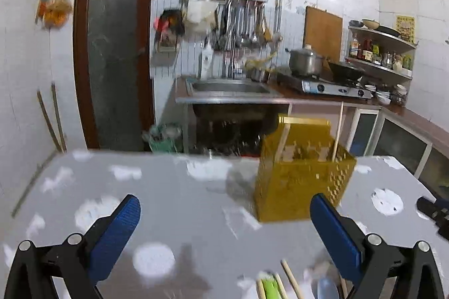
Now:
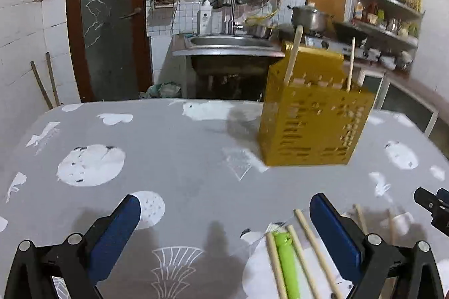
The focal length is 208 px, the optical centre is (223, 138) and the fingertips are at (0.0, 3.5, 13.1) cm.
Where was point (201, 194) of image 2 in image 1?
[203, 249]
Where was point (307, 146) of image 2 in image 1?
[296, 204]
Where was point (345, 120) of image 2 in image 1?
[329, 183]
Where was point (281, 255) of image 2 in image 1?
[268, 295]
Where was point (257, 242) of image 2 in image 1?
[249, 287]
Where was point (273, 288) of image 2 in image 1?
out of view
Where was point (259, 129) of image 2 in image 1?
[254, 188]
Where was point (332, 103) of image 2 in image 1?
[317, 171]
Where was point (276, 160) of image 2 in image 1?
[269, 217]
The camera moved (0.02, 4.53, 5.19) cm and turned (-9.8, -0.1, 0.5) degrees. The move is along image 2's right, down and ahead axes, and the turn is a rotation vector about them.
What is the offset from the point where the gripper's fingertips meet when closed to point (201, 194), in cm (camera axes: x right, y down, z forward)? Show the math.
Same point in image 1: (203, 249)
Lens distortion: too large to triangulate
Depth ≈ 24.7 cm
Right of the camera ≈ -2.7 cm
Down from the camera ≈ 6.8 cm
From the fingertips = (right, down, depth) - fingertips = (-2.7, 6.8, 24.7) - (0.0, 3.5, 13.1) = (-2.7, 3.3, 11.6) cm
Between the fingers? no
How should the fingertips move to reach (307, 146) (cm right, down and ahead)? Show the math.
Same point in image 1: (296, 204)
Lens distortion: too large to triangulate
Depth ≈ 27.9 cm
Right of the camera ≈ 11.9 cm
Down from the camera ≈ 1.1 cm
From the fingertips = (right, down, depth) - fingertips = (11.9, 1.1, 27.9) - (0.0, 3.5, 13.1) = (11.9, -2.4, 14.8) cm
Between the fingers? no
